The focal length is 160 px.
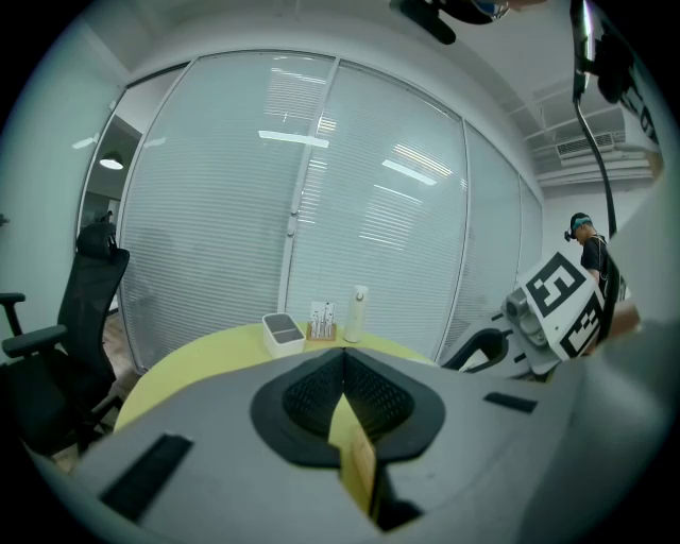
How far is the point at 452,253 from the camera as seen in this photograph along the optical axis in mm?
913

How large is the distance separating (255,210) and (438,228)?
0.994 meters

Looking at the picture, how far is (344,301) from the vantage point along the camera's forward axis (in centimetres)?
78.2

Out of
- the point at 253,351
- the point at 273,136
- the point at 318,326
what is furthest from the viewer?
the point at 273,136

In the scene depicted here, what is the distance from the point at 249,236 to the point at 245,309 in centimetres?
34.1

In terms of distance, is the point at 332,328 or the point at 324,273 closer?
the point at 332,328

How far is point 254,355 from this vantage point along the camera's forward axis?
0.373 m

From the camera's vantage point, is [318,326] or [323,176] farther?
[323,176]

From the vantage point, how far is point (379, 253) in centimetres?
79.6

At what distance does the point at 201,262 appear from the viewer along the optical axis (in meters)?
0.604

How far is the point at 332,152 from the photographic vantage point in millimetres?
684

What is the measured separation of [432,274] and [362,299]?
0.608m

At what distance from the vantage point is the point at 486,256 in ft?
3.340

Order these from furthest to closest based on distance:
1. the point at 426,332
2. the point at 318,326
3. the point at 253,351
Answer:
the point at 426,332 > the point at 318,326 > the point at 253,351

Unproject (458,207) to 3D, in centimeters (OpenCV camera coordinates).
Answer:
(78.3, -42.4, 89.4)

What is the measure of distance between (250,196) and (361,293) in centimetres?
64.1

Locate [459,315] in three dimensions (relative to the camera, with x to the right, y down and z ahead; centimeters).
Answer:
(86.3, 32.3, 99.8)

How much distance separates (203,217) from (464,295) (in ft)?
5.373

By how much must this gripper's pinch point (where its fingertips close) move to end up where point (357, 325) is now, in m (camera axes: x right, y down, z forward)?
(0.048, 0.137, 0.429)

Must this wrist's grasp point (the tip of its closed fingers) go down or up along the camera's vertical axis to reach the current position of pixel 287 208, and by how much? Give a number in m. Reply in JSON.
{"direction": "up", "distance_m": 0.334}

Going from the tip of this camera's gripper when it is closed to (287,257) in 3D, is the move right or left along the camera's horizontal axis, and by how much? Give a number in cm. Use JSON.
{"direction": "left", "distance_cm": 24.5}

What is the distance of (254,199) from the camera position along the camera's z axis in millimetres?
635

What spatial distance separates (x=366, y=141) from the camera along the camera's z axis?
71.4 centimetres

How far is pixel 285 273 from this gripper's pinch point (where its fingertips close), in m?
0.632

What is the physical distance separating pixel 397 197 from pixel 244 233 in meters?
0.779

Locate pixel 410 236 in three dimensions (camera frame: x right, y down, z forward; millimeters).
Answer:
(378, -189, 827)

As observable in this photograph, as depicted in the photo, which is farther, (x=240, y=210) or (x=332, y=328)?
(x=240, y=210)
